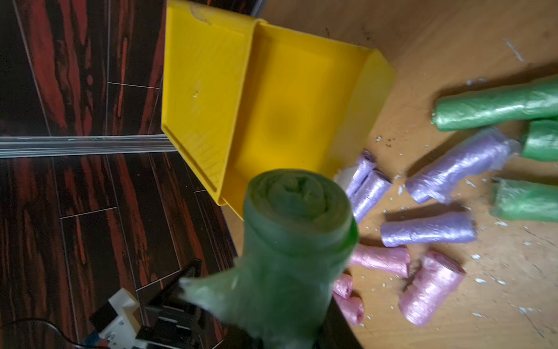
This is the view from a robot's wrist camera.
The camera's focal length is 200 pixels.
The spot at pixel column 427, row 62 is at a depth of 263mm.
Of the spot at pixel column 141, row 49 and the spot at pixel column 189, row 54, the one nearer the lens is the spot at pixel column 189, row 54.
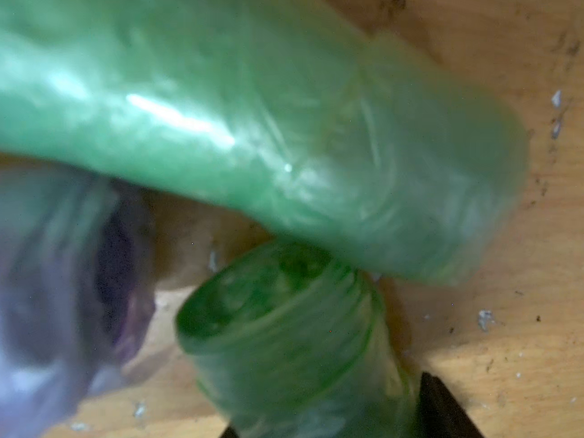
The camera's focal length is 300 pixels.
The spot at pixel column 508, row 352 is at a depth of 101mm.
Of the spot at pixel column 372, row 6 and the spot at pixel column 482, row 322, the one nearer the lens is the spot at pixel column 372, row 6.
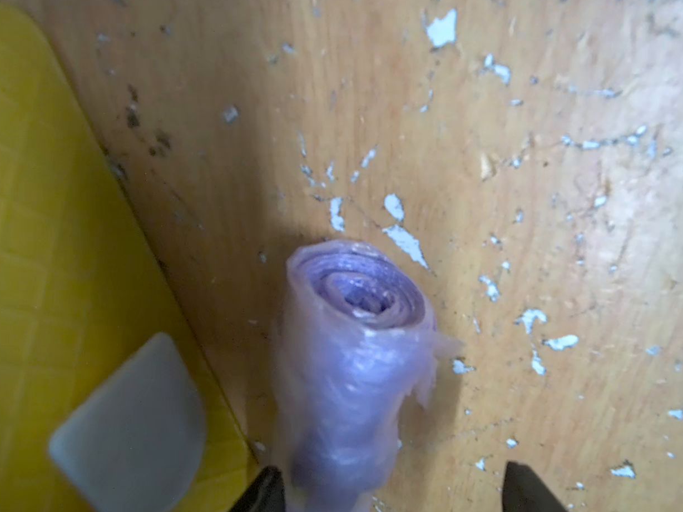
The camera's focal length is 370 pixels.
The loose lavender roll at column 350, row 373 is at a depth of 78mm.
